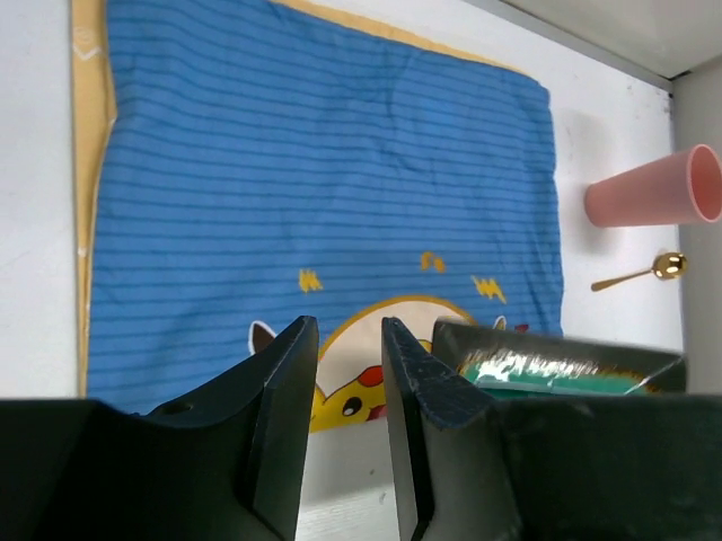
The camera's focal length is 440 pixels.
Between the spot at pixel [141, 29] and the spot at pixel [478, 35], the more distant from the lens is the spot at pixel [478, 35].
Straight-line distance, the spot at pixel [478, 35] to the spot at pixel [332, 475]: 0.488 m.
The picture puts the spot at pixel [615, 278] at a depth of 0.603 m.
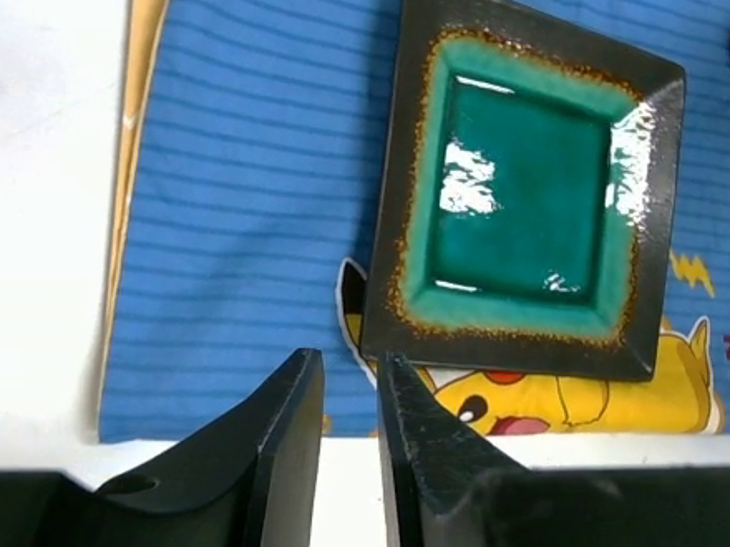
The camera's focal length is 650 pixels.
Between the spot at pixel [150, 466] and the spot at pixel [216, 370], the more distant from the lens is the spot at pixel [216, 370].
Straight-line distance, the spot at pixel [216, 370] to the spot at pixel [400, 224]: 0.120 m.
The picture puts the spot at pixel [722, 395] at a depth of 0.437 m.
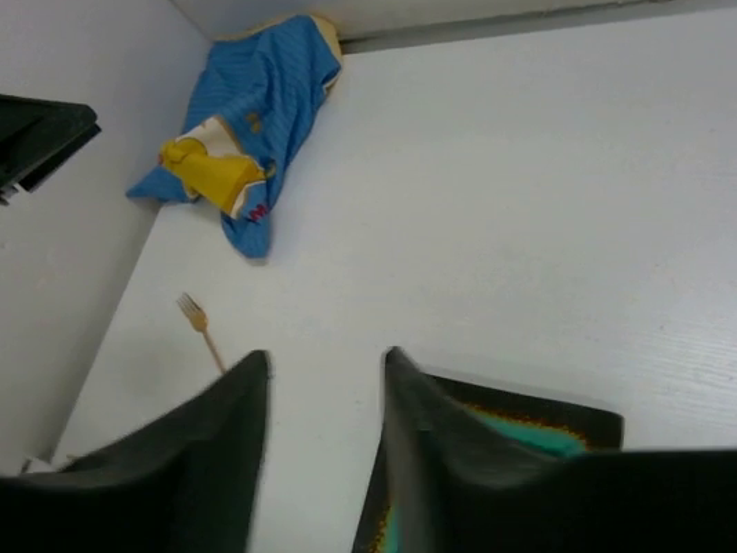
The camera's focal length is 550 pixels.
Between the spot at pixel [275, 155] and the spot at pixel [688, 505], the more distant from the lens is the spot at pixel [275, 155].
Straight-line distance, the spot at pixel [55, 262] to the spot at pixel [153, 375]: 0.227 m.
The picture puts the spot at pixel [153, 375] at a depth of 0.729 m.
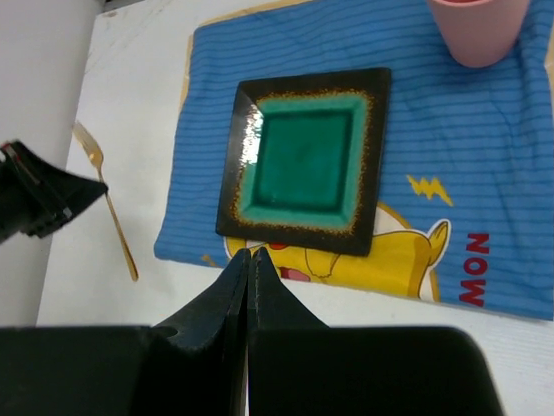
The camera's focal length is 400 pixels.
Between the spot at pixel [531, 164] and the spot at pixel [357, 95], the more distant from the lens is the spot at pixel [357, 95].
Straight-line distance, the spot at pixel [321, 243] to the spot at pixel [522, 338]: 0.205 m.
The picture puts the spot at pixel [522, 338] at a depth of 0.351 m.
